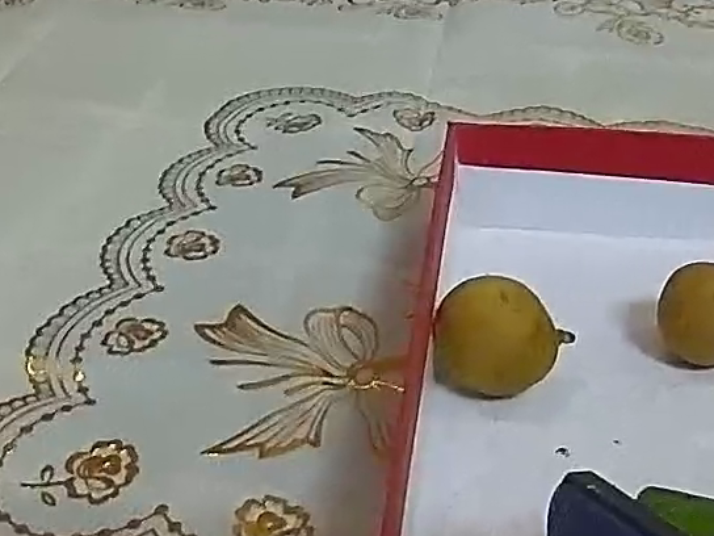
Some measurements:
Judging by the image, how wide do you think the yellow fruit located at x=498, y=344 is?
3 cm
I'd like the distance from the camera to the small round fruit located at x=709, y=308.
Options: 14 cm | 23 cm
23 cm
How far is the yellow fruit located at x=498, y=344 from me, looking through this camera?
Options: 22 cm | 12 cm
22 cm
